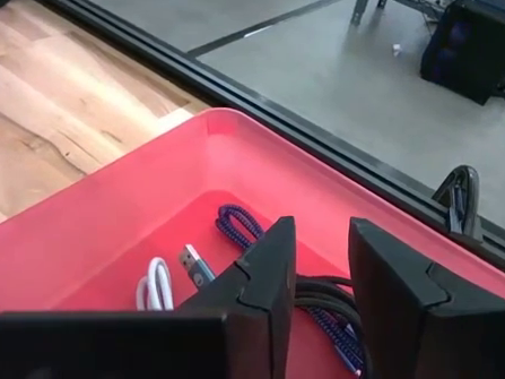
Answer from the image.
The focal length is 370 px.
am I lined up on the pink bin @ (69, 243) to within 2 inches No.
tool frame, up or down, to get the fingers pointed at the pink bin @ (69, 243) Down.
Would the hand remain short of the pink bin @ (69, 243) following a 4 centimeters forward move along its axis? Yes.
